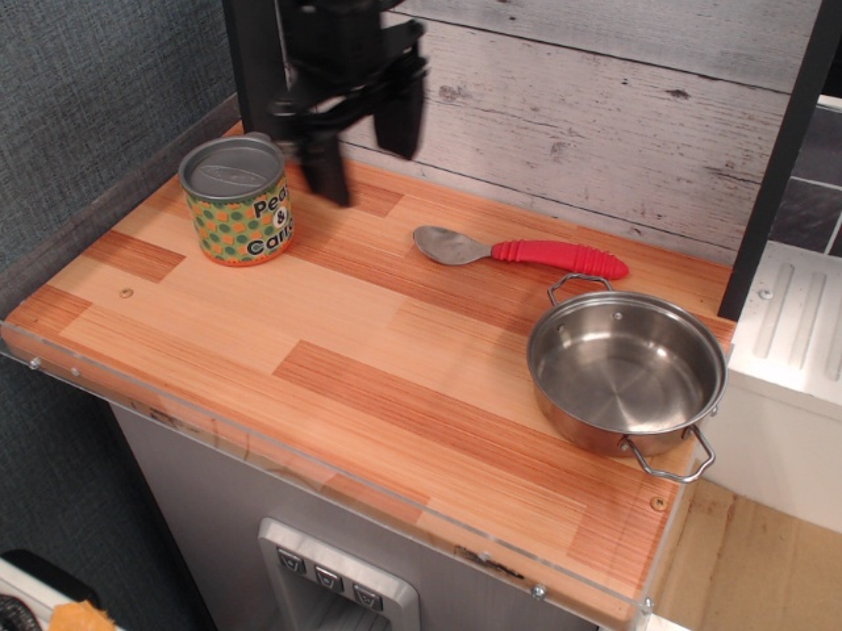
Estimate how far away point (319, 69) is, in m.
0.389
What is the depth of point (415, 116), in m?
0.431
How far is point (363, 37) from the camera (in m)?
0.374
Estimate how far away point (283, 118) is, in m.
0.368
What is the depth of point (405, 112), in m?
0.429
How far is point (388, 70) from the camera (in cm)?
42.3
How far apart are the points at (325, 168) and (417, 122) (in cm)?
7.1
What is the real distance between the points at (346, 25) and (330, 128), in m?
0.048
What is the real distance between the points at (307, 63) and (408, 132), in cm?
7.0
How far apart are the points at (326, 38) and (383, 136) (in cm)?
8.9
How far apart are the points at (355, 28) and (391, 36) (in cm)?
4.9
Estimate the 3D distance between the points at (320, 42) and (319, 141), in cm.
4.6
